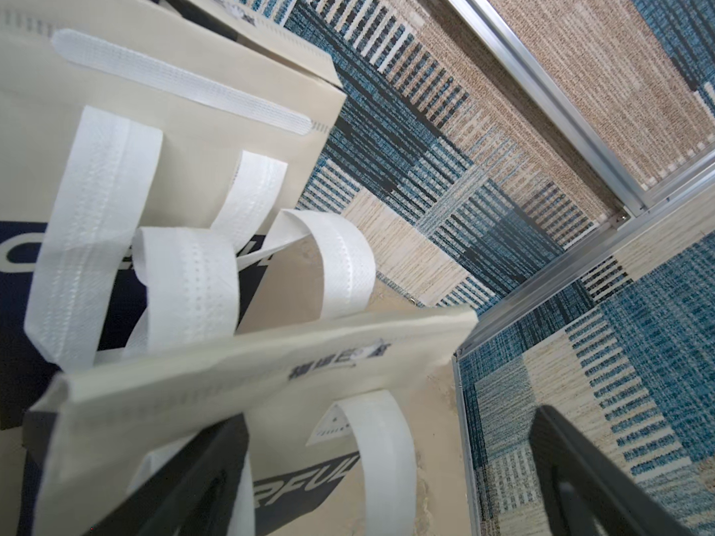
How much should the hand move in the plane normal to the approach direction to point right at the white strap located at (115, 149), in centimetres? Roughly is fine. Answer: 10cm left, then 6cm up
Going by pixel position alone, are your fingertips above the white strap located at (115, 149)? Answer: no
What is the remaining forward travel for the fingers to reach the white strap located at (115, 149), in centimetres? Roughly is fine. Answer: approx. 7cm
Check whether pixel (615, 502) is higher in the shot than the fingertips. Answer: no
